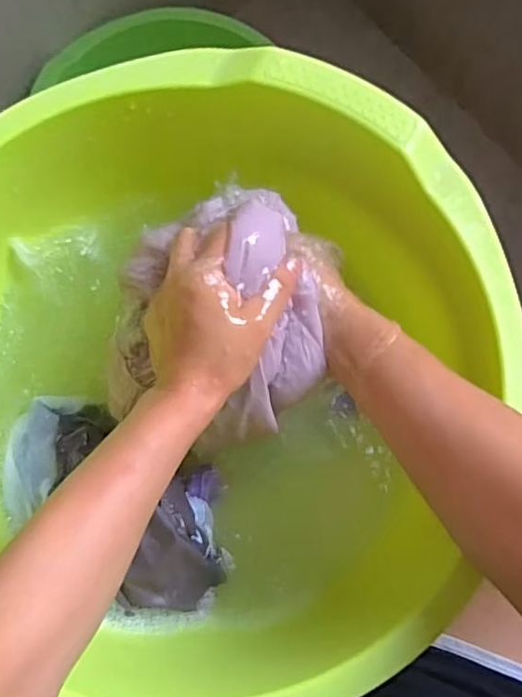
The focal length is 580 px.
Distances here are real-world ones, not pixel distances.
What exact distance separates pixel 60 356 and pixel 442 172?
0.328m

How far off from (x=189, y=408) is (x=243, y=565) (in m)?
0.182

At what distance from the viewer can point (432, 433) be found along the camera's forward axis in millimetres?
343

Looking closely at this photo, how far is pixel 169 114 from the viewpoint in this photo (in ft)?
1.444

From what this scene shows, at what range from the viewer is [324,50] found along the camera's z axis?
102.4 centimetres

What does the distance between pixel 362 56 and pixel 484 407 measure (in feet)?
2.769

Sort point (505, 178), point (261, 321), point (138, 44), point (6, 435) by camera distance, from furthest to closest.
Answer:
point (505, 178), point (138, 44), point (6, 435), point (261, 321)

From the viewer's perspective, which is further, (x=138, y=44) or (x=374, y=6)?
(x=374, y=6)

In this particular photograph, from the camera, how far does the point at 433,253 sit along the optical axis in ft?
1.423

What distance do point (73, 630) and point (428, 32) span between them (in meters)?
0.984

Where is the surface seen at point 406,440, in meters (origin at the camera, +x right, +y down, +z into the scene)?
(0.087, 0.060, 0.363)

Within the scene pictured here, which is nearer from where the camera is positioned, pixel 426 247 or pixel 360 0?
pixel 426 247

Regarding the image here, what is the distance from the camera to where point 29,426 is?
46.5 centimetres

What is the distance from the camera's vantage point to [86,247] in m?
0.499

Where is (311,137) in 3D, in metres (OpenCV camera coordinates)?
(0.032, -0.147, 0.440)

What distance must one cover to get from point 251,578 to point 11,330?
0.960ft

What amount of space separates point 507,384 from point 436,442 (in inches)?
3.39

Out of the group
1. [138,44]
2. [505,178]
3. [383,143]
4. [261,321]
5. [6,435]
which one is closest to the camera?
[261,321]

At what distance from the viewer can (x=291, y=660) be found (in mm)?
380

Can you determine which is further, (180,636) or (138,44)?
(138,44)

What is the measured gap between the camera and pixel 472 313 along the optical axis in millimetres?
418

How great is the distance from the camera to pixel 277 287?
37.9 centimetres

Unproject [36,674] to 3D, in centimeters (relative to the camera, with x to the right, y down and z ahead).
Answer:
(-10.8, 15.8, 25.0)
